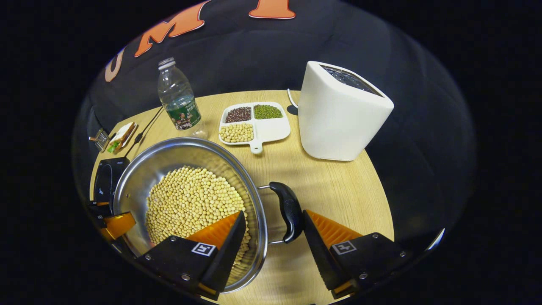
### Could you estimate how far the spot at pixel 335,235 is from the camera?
Approx. 8.5 cm

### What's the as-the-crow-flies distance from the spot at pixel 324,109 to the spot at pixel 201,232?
Approx. 22.8 cm

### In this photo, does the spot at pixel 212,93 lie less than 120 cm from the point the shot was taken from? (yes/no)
Yes

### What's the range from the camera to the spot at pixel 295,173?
Approx. 24.4 cm

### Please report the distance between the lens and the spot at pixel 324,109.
Approx. 18.1 cm

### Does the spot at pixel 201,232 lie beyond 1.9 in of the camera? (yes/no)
Yes

